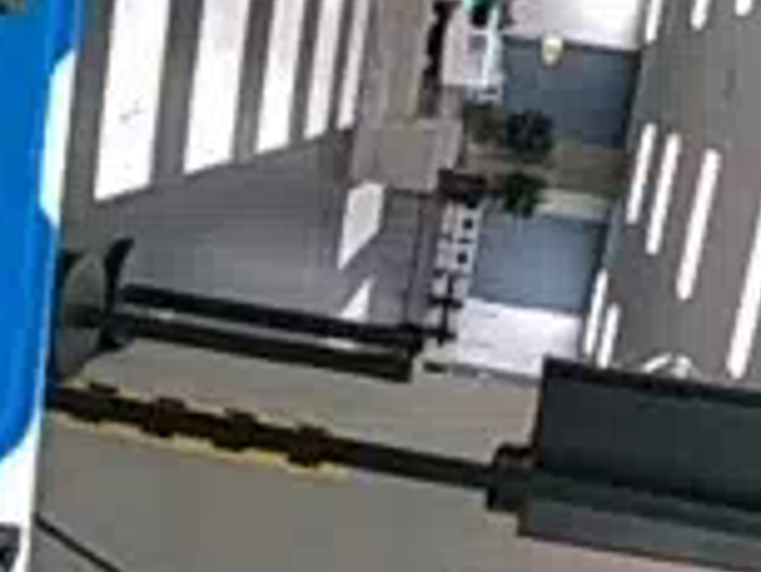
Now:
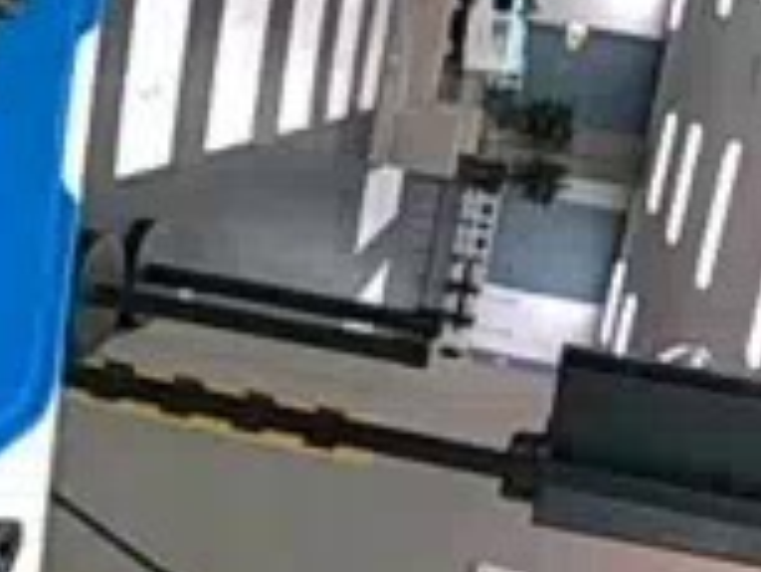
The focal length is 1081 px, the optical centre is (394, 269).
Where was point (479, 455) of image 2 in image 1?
[464, 468]
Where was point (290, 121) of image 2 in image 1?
[270, 140]
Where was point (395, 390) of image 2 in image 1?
[376, 405]
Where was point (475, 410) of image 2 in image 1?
[457, 424]
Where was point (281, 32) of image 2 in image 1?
[258, 52]
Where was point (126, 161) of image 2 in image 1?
[106, 183]
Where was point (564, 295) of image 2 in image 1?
[546, 308]
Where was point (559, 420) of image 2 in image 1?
[542, 432]
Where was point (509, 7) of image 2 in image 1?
[486, 22]
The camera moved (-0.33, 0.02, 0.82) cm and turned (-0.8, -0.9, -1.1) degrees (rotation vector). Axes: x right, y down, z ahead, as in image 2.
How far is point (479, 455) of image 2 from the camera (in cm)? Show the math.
Match in image 1: (464, 468)
Lens distortion: small
With the camera's turn undone = (464, 468) rotated by (0.8, 0.9, 1.1) degrees = (477, 454)
Disparity in x = 477 - 479 = -2 px, too small to triangulate
Depth ≈ 185.7 cm
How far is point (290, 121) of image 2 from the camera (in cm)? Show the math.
Match in image 1: (270, 140)
Lens distortion: small
With the camera's turn undone = (270, 140) rotated by (0.8, 0.9, 1.1) degrees = (290, 123)
Disparity in y = 123 - 121 = 2 px, too small to triangulate
Depth ≈ 464.5 cm
